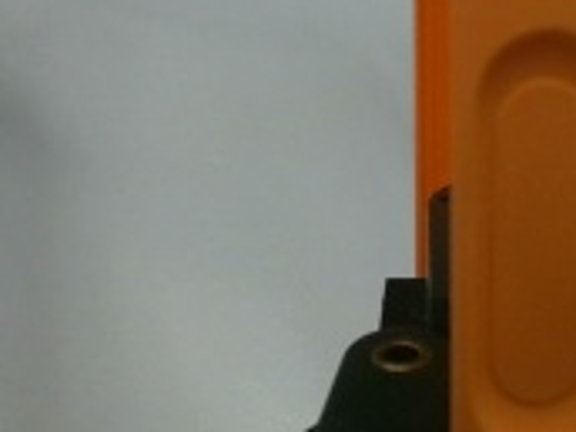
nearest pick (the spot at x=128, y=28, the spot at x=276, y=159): The spot at x=276, y=159.
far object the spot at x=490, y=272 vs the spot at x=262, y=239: The spot at x=262, y=239.
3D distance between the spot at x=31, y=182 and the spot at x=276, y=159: 8.4 cm.
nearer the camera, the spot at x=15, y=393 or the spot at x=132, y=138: The spot at x=15, y=393.
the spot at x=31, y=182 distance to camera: 27.7 cm.
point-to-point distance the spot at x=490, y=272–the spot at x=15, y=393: 19.1 cm.
